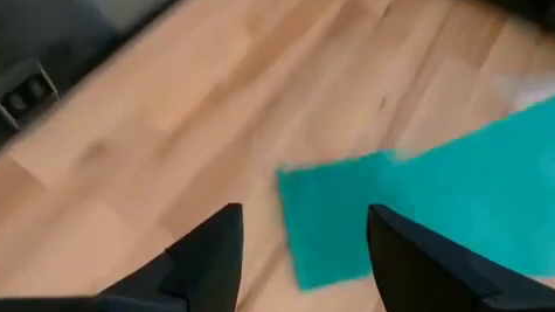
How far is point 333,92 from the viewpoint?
381 mm

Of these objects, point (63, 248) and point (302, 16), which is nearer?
point (63, 248)

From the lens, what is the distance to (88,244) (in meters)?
0.282

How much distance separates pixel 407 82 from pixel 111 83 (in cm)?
29.8

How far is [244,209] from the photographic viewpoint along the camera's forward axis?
0.312m

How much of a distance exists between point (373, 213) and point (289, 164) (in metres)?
0.236

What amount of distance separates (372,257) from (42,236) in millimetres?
274

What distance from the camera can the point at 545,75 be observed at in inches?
16.93

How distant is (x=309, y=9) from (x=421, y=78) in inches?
5.85

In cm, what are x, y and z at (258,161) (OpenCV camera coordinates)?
(-1.7, 0.5, 33.4)

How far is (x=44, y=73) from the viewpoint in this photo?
11.93 inches

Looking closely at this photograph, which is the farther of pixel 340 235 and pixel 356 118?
pixel 356 118

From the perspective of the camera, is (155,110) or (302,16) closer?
(155,110)

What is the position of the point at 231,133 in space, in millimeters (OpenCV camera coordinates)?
(-42, -20, 344)

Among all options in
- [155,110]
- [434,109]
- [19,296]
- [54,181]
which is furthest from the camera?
[434,109]

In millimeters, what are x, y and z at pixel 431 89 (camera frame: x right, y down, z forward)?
(163, -71, 400)

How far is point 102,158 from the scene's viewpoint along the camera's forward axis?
31.6 cm

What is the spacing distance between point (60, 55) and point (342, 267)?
0.300 meters

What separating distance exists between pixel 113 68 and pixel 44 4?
0.486 feet

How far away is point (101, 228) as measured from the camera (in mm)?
290

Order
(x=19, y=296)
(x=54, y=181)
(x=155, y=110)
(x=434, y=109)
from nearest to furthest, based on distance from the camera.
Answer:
(x=19, y=296), (x=54, y=181), (x=155, y=110), (x=434, y=109)

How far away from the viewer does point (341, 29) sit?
1.396 ft

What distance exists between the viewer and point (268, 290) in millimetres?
284
